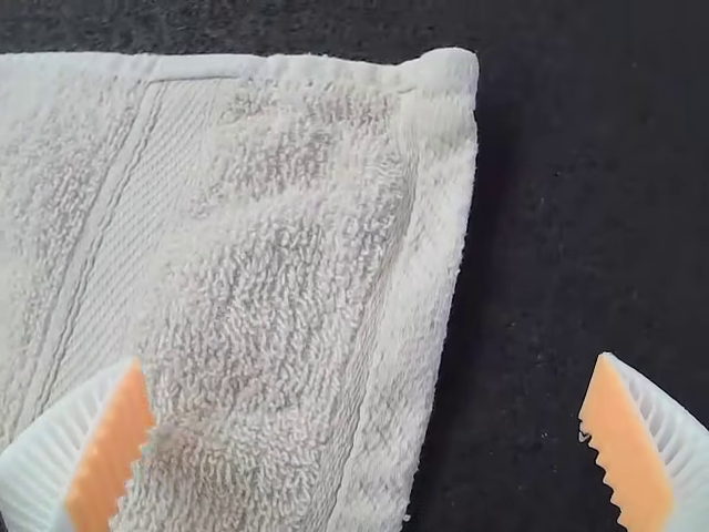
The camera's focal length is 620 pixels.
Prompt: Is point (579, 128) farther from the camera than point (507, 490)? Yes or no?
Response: Yes.

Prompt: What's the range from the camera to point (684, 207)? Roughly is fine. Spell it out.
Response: Five inches.

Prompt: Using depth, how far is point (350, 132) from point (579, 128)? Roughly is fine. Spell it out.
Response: Two inches.

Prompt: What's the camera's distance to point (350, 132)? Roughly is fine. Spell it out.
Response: Six inches.

